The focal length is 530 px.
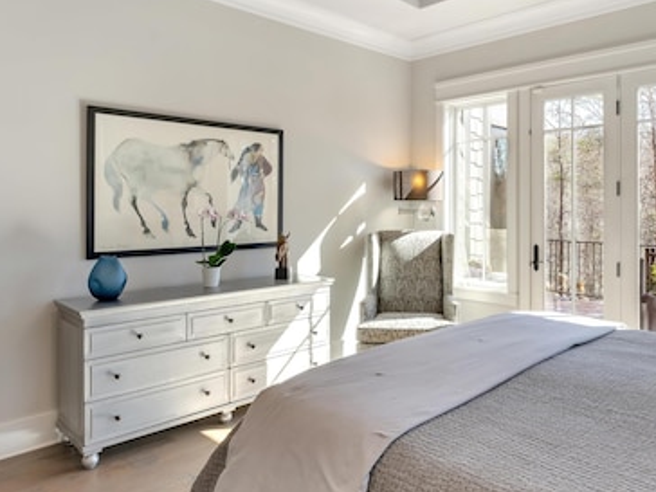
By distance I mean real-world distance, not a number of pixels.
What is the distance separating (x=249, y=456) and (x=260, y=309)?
6.06 ft

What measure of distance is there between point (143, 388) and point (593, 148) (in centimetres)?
323

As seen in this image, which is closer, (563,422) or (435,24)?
(563,422)

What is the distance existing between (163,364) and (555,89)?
319 cm

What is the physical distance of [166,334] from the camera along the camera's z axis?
3004 mm

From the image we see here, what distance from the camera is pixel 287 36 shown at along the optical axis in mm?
3868

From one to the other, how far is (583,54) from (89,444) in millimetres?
3791

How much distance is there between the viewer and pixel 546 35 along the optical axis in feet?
12.2

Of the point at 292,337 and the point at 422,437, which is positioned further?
the point at 292,337

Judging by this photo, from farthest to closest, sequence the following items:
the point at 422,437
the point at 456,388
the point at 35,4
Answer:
the point at 35,4, the point at 456,388, the point at 422,437

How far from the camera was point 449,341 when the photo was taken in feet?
6.83

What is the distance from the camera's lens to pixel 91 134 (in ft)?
10.0

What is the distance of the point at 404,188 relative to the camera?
441 cm

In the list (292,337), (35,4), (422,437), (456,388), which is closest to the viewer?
(422,437)

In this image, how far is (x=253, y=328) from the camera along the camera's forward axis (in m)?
3.36

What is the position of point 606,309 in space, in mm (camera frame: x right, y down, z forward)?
(1929, 432, 3534)

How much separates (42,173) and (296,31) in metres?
2.01

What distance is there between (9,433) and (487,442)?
264 centimetres

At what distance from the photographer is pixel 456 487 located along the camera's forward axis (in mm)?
1140

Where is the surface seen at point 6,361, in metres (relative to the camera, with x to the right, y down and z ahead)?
(-1.61, 0.57, 2.95)

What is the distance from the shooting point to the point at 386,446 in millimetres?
1290

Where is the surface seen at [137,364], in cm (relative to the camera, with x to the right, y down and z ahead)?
(-96, 60, 293)
